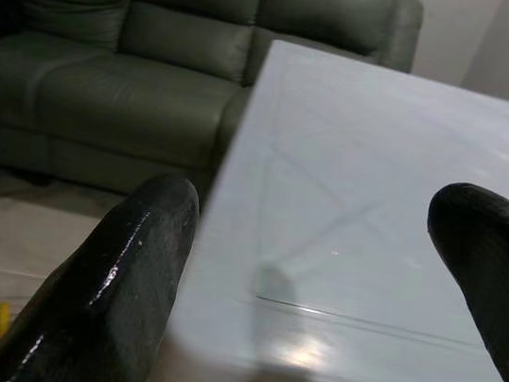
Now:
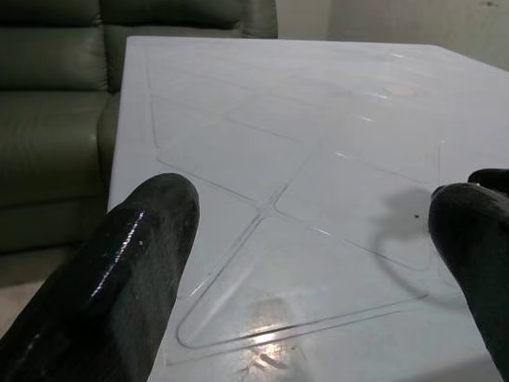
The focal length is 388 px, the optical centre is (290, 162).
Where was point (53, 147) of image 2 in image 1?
[184, 117]
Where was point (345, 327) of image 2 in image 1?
[397, 339]
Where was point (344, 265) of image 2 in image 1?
[413, 288]
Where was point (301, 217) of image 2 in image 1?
[384, 234]
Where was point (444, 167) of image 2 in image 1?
out of view
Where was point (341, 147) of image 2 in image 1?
hidden
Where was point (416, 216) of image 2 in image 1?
hidden
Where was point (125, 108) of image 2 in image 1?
[257, 96]
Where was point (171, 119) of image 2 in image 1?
[292, 116]
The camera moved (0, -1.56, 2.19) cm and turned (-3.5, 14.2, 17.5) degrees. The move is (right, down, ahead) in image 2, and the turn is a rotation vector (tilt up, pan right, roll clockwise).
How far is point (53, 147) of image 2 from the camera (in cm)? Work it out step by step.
Same point in image 1: (184, 117)
Lens distortion: small
Corrected for the turn = (184, 117) rotated by (3.5, -14.2, -17.5) degrees = (57, 141)
Disparity in y = 141 - 147 = -6 px, too small to triangulate
Estimated depth ≈ 93.6 cm
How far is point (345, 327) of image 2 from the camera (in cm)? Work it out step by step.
Same point in image 1: (397, 339)
Lens distortion: small
Corrected for the turn = (397, 339) rotated by (3.5, -14.2, -17.5) degrees = (339, 280)
Disparity in y = 280 - 327 = -47 px
Pixels from centre = 280 - 162 = 118 px
Depth = (focal length × move down - pixels from centre × move ahead) / disparity = (388 × (-1.56) - 118 × 2.19) / (-47) = (-605.28 - 258.42) / (-47) = -863.7 / (-47) = 18.4 cm
